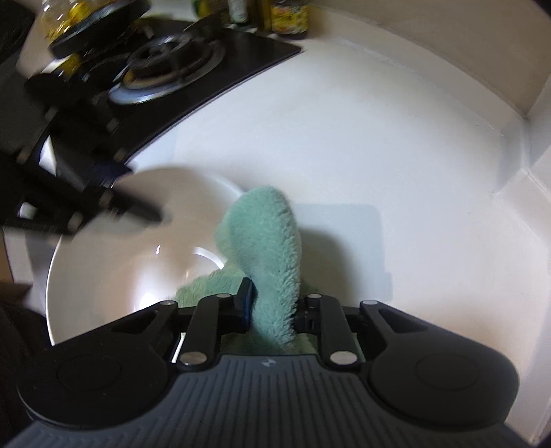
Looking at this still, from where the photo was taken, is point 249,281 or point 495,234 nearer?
point 249,281

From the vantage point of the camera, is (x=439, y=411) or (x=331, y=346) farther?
(x=331, y=346)

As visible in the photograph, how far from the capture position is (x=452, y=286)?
16.6 cm

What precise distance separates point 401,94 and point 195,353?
1.129 ft

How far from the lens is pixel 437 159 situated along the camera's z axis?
22.0 cm

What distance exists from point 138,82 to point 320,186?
302mm

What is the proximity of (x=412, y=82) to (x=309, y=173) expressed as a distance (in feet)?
0.79

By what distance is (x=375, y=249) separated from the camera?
0.18 m

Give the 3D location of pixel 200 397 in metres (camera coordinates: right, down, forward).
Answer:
(-0.017, 0.035, 0.044)

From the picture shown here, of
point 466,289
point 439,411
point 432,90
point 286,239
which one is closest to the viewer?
point 439,411

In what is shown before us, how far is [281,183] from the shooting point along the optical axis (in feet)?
0.69

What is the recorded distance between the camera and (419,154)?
0.22 m

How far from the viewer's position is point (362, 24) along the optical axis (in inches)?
11.99

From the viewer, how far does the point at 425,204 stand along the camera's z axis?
198 mm

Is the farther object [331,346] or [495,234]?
[495,234]

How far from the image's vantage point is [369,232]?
0.620 ft

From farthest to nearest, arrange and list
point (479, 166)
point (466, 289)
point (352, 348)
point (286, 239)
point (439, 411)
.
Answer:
1. point (479, 166)
2. point (466, 289)
3. point (286, 239)
4. point (352, 348)
5. point (439, 411)

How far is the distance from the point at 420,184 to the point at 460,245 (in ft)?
0.22

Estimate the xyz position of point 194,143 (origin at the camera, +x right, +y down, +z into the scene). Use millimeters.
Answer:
(-84, -87, 233)

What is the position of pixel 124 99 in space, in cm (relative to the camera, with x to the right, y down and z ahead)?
(-21.6, -18.4, 27.4)

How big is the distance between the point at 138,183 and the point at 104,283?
3.39 inches

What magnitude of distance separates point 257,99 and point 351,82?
12.5cm

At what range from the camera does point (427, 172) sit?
213mm
